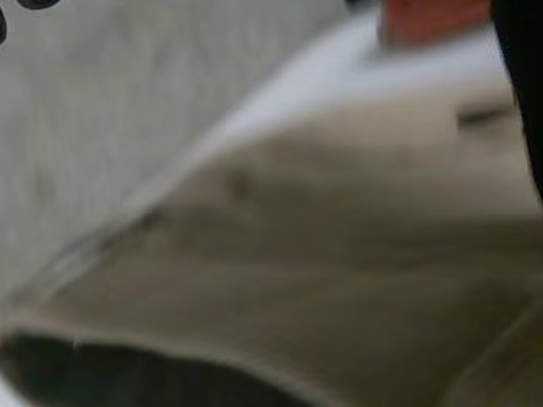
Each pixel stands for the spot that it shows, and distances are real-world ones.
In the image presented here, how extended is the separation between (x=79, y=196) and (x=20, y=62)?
144 millimetres

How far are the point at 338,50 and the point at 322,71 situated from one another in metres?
0.06

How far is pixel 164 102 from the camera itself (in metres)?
0.70

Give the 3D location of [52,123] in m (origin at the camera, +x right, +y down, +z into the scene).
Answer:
(-0.219, -0.080, 0.618)

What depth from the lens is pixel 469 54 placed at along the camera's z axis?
476 millimetres

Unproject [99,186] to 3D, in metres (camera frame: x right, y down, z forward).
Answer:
(-0.179, -0.018, 0.647)

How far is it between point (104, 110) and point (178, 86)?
9.9cm

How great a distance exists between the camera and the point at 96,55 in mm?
652

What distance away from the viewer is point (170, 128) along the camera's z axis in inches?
27.78

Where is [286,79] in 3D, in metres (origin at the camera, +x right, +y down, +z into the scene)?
(0.017, -0.147, 0.756)

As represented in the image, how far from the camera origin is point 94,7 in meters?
0.65

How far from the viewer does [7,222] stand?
0.58m

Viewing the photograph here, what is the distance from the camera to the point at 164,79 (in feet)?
2.31

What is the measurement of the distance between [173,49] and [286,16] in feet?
0.61

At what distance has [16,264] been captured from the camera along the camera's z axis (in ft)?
1.93

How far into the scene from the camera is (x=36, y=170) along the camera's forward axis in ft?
1.98
